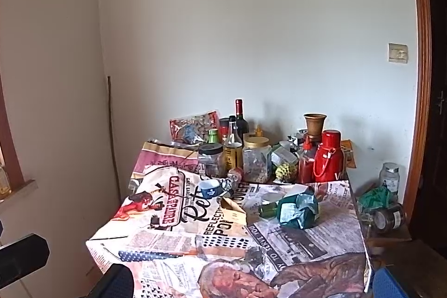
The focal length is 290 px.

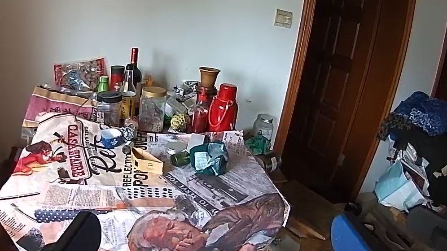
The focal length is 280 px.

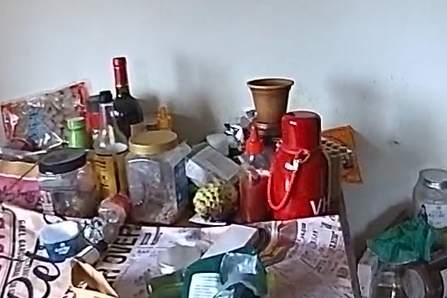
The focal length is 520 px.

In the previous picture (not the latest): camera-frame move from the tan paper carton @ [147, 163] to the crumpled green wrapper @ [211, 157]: 18 cm right, 2 cm up and 2 cm forward
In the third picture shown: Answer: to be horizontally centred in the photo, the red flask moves left.
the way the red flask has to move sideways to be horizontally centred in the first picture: left.
